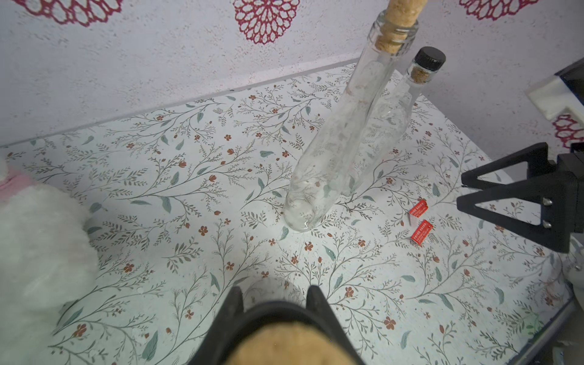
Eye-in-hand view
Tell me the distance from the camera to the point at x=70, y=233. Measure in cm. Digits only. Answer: 26.1
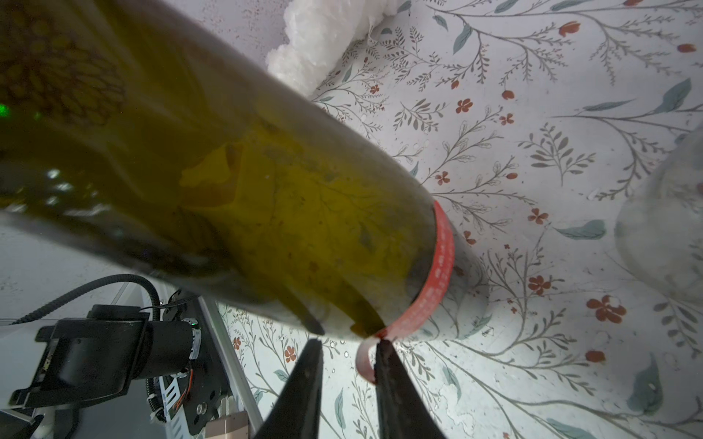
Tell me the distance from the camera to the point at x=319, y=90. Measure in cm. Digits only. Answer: 40.8
